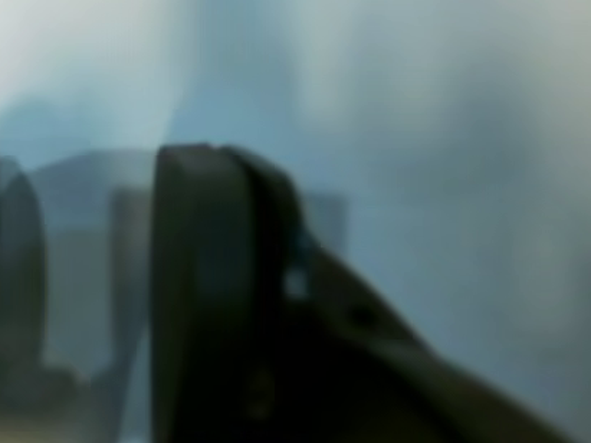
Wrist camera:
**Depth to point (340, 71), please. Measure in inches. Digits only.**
5.5

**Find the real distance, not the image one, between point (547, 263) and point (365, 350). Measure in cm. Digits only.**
9.0

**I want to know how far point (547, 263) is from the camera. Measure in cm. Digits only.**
16.2

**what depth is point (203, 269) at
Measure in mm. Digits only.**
85

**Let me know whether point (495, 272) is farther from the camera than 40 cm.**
no

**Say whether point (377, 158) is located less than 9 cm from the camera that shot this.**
no

